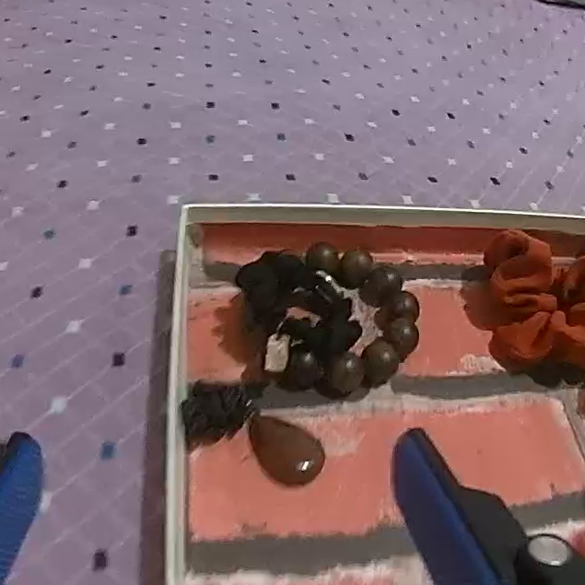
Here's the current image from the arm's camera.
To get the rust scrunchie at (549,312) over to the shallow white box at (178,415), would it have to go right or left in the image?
Left.

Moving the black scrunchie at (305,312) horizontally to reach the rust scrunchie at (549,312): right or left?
Right.

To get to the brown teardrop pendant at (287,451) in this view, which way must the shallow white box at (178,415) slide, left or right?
Right.

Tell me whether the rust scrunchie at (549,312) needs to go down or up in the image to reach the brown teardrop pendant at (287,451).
Down.

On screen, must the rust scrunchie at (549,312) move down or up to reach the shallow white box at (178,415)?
Down.

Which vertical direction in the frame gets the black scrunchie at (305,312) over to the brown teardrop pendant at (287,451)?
Down.

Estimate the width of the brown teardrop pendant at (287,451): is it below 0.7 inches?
No.

